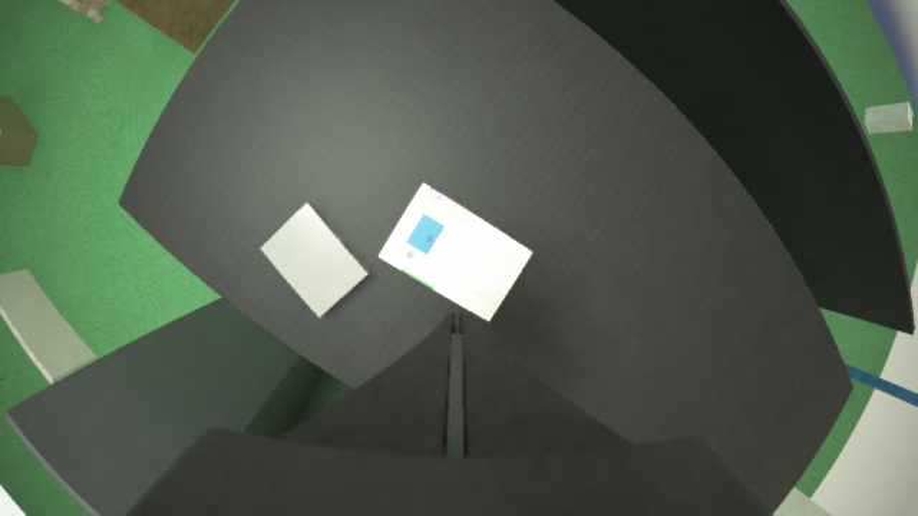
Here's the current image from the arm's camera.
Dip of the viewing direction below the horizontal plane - 81°
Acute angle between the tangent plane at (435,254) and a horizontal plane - 0°
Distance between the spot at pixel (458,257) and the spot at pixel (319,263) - 14 cm
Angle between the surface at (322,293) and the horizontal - 0°
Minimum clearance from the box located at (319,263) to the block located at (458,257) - 2 cm
